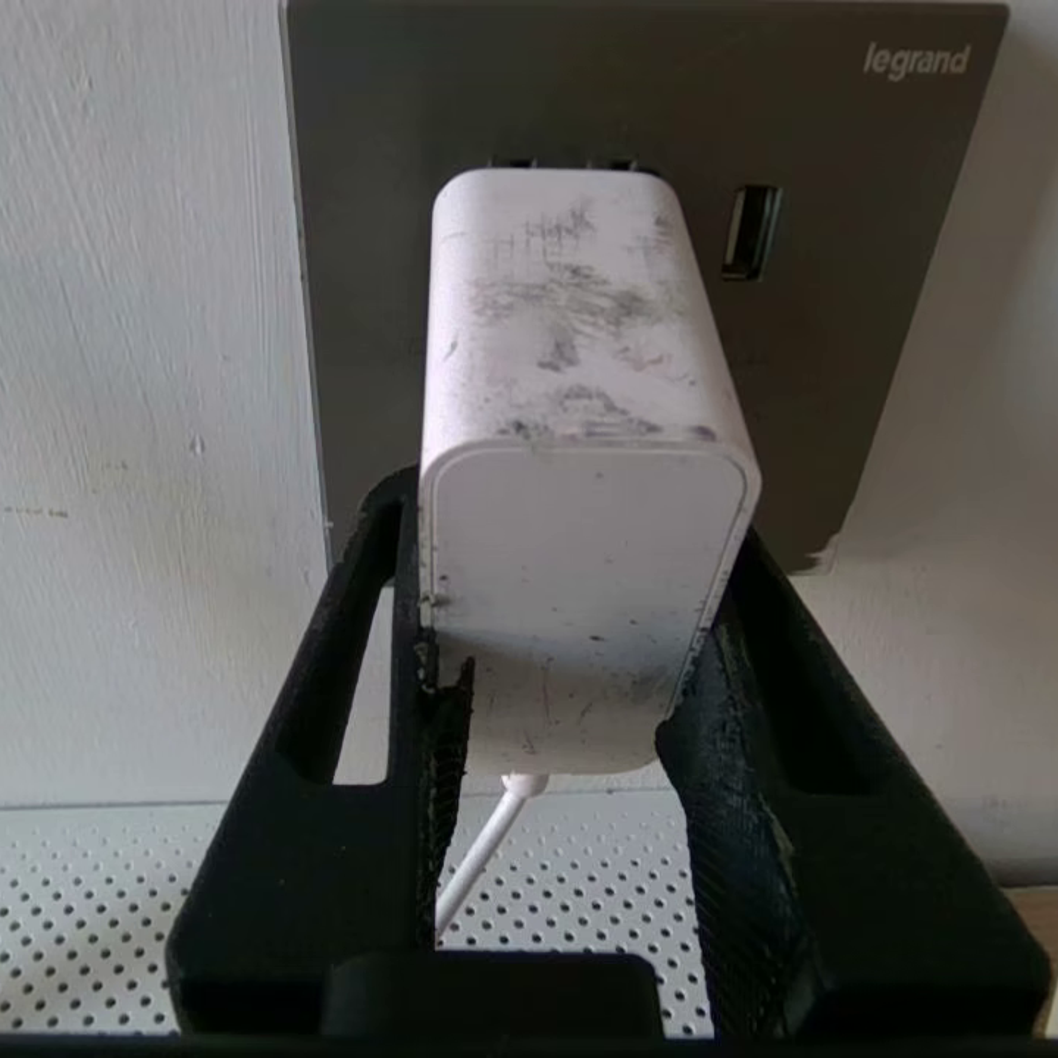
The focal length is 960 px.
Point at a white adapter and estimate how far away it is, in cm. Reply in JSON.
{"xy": [589, 482], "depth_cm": 8.5}
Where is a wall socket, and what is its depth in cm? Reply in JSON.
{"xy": [792, 108], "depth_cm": 11.9}
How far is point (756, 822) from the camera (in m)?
0.078
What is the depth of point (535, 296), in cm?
9.7
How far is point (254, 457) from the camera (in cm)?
15.6
